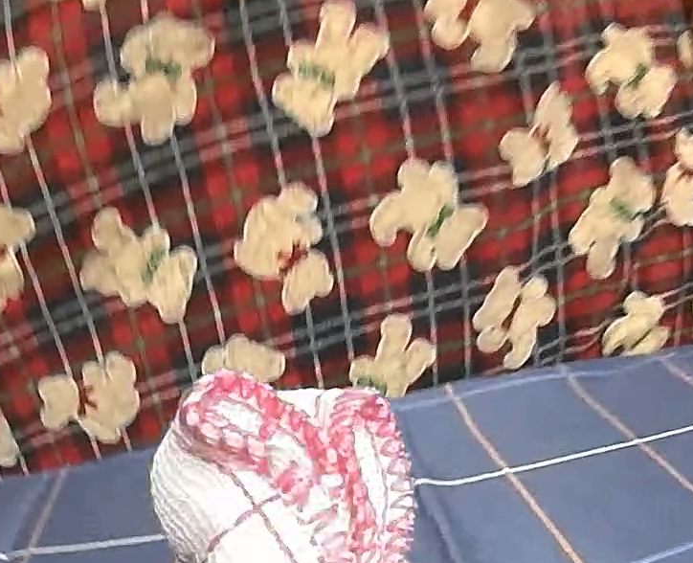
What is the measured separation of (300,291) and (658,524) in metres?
0.255

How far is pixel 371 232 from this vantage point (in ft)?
1.263

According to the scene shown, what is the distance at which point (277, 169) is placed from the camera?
365mm

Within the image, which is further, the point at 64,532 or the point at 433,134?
the point at 433,134

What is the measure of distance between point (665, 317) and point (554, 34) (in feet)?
0.800

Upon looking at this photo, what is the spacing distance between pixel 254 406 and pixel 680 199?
1.449 ft

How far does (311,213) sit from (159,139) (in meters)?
0.106

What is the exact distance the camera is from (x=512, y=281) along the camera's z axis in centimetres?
40.7

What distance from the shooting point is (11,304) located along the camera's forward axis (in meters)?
0.333

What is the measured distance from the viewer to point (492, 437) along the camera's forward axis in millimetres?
342

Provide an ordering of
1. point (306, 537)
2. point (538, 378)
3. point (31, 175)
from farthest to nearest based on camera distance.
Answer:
point (538, 378)
point (31, 175)
point (306, 537)

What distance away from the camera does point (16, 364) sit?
34.5cm

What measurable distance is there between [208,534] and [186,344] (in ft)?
0.967

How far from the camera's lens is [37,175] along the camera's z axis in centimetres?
32.0

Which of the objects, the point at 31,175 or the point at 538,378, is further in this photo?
the point at 538,378

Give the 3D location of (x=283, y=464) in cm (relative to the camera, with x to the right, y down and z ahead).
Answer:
(-1.1, 3.1, 9.6)

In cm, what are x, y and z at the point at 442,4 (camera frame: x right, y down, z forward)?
(6.4, -18.7, 35.7)

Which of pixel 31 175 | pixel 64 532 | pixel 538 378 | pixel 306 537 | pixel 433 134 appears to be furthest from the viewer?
pixel 538 378

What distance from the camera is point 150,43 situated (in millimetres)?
321

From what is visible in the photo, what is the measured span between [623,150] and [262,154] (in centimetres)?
26.1

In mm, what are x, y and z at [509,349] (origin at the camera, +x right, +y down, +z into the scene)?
(120, 47, 423)

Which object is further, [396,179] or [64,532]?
[396,179]

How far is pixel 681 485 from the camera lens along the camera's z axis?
0.268 m
